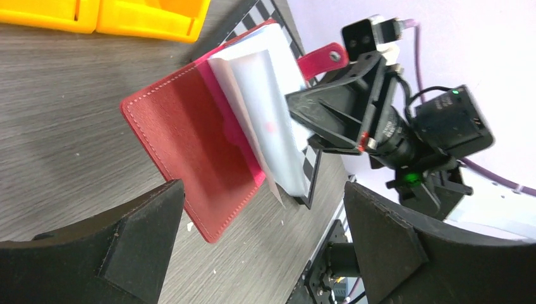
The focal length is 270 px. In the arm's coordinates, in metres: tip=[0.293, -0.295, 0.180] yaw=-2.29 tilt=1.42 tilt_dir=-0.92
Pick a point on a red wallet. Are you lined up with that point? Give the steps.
Red wallet: pixel (177, 113)
Spot straight below the gripper: (208, 199)
Gap right in the picture ≈ -0.039 m
Gap up in the picture ≈ 0.040 m
Picture right, in the arm's axes = (cos(yaw), sin(yaw)) = (cos(-2.29), sin(-2.29)) = (-0.659, -0.752)
Picture up, in the arm's axes = (-sin(yaw), cos(yaw)) = (0.752, -0.659)
Move = gap right · picture right + gap up · picture up = -0.039 · (-0.659, -0.752) + 0.040 · (0.752, -0.659) = (0.056, 0.003) m
Goal = tip + move = (0.293, -0.295) + (0.056, 0.003) = (0.349, -0.292) m
Length of the move = √(0.056² + 0.003²) = 0.056 m
Lined up (within 0.02 m)? 0.056 ≥ 0.02, so no
